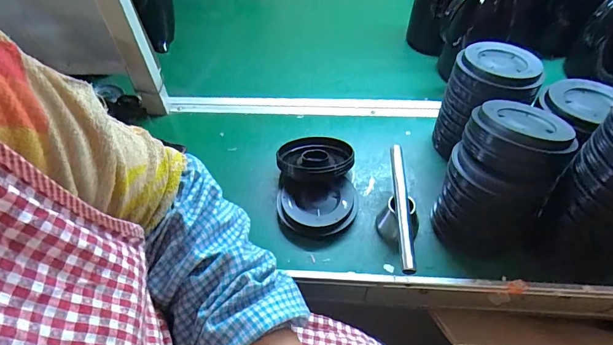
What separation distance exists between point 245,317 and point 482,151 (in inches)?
14.30

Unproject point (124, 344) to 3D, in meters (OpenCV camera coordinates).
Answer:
(-0.106, 0.100, 0.219)

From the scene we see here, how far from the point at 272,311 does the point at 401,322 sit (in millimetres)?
425

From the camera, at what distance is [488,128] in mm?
471

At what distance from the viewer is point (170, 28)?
82.8cm

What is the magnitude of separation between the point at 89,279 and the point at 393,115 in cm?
61.2

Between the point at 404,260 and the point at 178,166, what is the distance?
0.940ft

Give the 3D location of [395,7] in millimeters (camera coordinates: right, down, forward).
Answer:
(233, -429, 979)

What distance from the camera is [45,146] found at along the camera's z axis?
22.5 centimetres

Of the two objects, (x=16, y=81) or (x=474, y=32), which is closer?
(x=16, y=81)

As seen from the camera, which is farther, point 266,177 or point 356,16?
point 356,16

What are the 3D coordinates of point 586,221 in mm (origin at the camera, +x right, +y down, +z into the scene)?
(332, 58, 445)

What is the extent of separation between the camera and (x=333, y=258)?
1.747ft

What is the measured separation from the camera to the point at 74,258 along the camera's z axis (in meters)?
0.212

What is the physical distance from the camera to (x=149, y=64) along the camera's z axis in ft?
2.152

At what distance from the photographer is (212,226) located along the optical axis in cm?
32.5

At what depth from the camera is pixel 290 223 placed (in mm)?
550

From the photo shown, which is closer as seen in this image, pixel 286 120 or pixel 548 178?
pixel 548 178

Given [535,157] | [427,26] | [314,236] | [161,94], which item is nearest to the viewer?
[535,157]

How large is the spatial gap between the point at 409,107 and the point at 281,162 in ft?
0.995

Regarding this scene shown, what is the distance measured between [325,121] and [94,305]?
54.8cm

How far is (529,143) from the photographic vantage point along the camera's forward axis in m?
0.439

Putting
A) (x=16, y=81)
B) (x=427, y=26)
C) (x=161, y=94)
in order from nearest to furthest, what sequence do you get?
(x=16, y=81), (x=161, y=94), (x=427, y=26)
